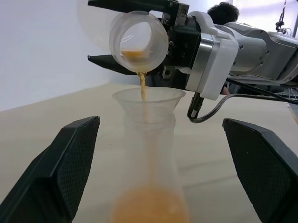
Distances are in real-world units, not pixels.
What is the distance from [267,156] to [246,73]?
176mm

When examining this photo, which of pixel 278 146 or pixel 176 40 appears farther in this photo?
pixel 176 40

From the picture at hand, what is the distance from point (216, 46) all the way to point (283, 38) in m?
0.117

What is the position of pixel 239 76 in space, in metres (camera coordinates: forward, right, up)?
(0.218, 0.108, 0.043)

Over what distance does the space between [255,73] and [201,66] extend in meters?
0.106

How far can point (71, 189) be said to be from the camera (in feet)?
0.216

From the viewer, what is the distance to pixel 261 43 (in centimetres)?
19.2

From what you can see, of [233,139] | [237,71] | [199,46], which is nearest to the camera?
[233,139]

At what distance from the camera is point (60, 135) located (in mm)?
71

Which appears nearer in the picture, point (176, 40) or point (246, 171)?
point (246, 171)

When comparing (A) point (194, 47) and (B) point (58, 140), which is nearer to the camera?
(B) point (58, 140)

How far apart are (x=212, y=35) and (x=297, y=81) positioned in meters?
0.174

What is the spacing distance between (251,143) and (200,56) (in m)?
0.095

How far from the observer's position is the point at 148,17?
147 millimetres

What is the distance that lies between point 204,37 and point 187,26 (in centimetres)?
1.8

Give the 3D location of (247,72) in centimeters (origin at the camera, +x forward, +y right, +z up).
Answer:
(21.1, 11.4, 4.6)

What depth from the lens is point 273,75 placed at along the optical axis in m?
0.224

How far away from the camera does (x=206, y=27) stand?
154mm

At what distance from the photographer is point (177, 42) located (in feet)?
0.495

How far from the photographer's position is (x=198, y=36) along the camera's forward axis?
0.492ft

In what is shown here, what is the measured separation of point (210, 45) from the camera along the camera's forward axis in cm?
14.7

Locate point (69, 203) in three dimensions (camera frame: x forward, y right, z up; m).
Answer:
(0.065, -0.028, -0.033)

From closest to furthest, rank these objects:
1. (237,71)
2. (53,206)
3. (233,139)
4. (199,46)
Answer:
(53,206) < (233,139) < (199,46) < (237,71)
